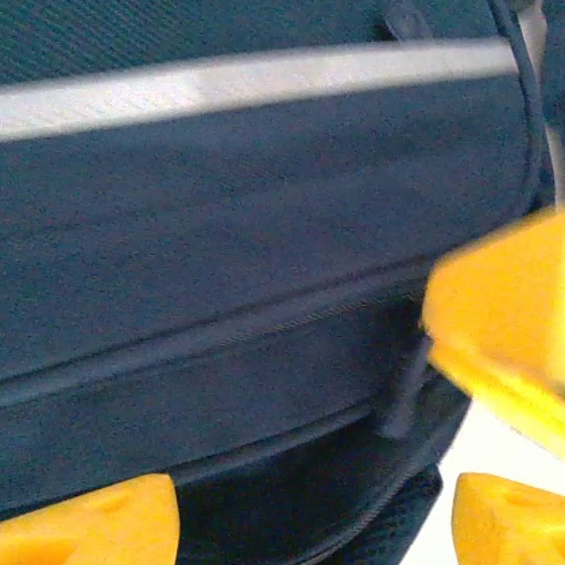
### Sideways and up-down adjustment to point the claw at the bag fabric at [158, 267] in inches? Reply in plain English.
The move is 1.4 inches left and 1.0 inches up.

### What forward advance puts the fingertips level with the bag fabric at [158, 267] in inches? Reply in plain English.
The bag fabric at [158, 267]: 1.8 inches.

